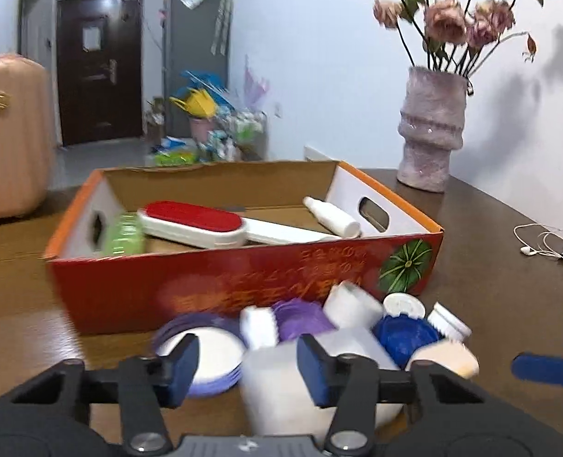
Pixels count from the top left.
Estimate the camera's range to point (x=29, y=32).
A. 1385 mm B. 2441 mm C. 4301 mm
B. 2441 mm
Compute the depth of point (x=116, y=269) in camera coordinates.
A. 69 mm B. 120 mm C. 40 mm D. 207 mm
D. 207 mm
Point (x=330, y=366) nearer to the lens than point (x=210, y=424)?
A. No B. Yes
B. Yes
